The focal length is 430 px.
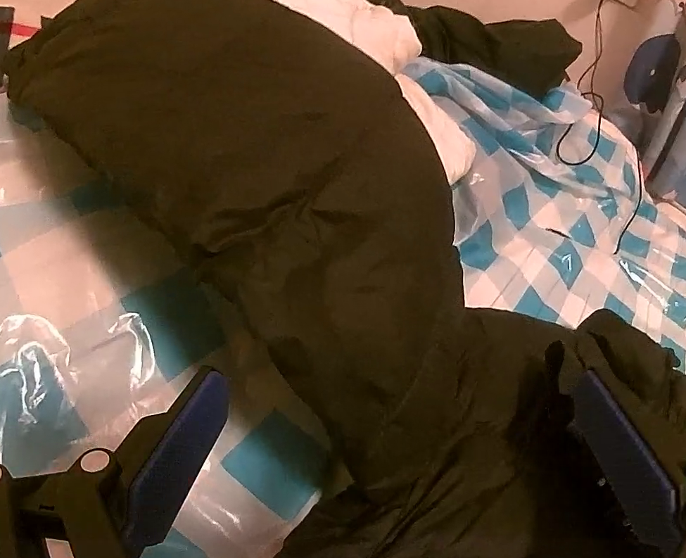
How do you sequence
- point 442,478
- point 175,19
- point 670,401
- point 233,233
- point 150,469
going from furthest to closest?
point 670,401 → point 442,478 → point 175,19 → point 233,233 → point 150,469

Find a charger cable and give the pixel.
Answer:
(599, 108)

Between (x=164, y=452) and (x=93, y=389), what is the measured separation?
16.0cm

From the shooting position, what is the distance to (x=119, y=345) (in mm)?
222

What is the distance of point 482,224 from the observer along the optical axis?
0.474m

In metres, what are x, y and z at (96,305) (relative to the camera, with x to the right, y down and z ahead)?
(-0.140, 0.017, 0.218)

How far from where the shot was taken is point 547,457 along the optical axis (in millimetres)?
267

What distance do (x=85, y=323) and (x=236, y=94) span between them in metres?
0.147

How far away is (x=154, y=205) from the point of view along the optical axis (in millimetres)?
152

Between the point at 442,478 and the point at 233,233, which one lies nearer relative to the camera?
the point at 233,233

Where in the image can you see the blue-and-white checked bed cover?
(1, 269)

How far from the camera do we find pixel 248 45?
18.9cm

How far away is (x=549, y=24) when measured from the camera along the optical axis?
0.547 m

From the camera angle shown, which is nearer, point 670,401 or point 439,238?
point 439,238

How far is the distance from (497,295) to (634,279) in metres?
0.302

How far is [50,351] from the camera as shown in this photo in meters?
0.190

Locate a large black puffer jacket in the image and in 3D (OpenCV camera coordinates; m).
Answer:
(290, 185), at (-0.021, -0.036, 0.166)

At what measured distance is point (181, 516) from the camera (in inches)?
8.05

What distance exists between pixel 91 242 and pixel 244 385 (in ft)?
0.420

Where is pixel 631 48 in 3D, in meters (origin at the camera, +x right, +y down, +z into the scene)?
(0.696, -0.566, 0.786)
